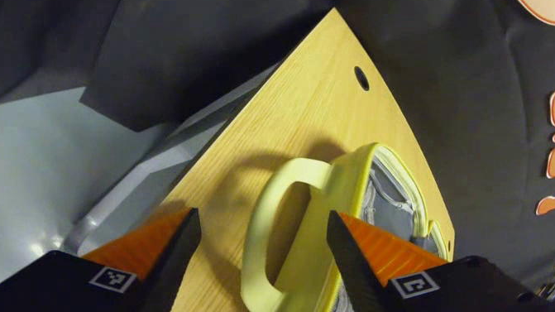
**Question:** The handle @ (255, 239) is how far from the camera? A rough figure will do. Spell it out.
**Answer:** one hundred sixty-three millimetres

**Question:** If you measured from the camera, how much farther would the spot at pixel (289, 201) be than the spot at pixel (90, 256)? A rough figure will do. Spell it out.
**Answer:** one hundred forty-five millimetres

**Question:** Going by depth from the camera, is the spot at pixel (185, 172) the nearer one relative to the spot at pixel (191, 222)? Return a boolean.
**Answer:** false

**Question:** I'd like to know the distance between the handle @ (255, 239) and the spot at pixel (90, 256). A rough figure will do. Spell it out.
**Answer:** one hundred one millimetres

**Question:** Is it the case that the spot at pixel (412, 225) lies farther from the camera than the spot at pixel (422, 262)? Return a boolean.
**Answer:** true

**Question:** Say the depth of the spot at pixel (248, 128). A rough figure will do. Spell it out.
**Answer:** two hundred eighteen millimetres

